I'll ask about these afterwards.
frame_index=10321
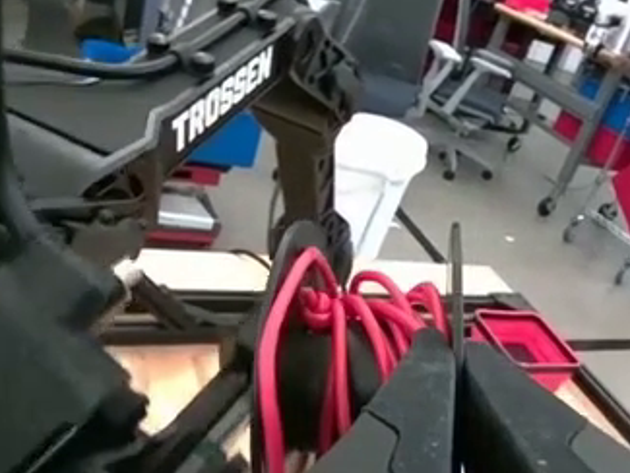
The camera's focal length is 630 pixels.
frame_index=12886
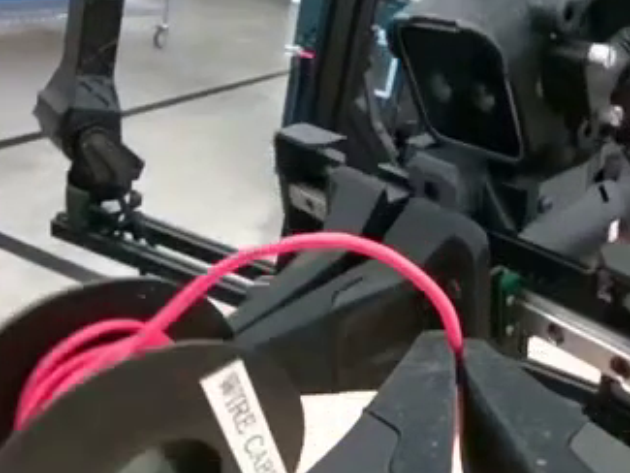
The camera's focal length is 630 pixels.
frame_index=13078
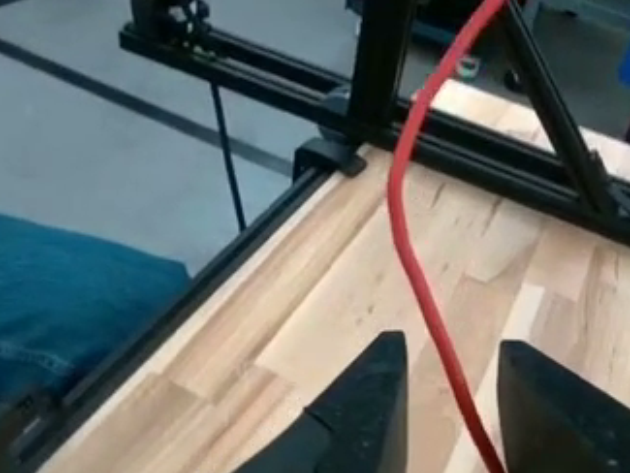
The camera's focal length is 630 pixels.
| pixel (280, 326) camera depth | 41.3 cm |
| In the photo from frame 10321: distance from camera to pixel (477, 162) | 398.6 cm |
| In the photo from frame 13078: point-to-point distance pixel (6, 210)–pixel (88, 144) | 33.1 cm |
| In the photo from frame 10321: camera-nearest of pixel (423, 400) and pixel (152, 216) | Pixel (423, 400) |
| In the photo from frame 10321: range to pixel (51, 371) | 12.1 cm |
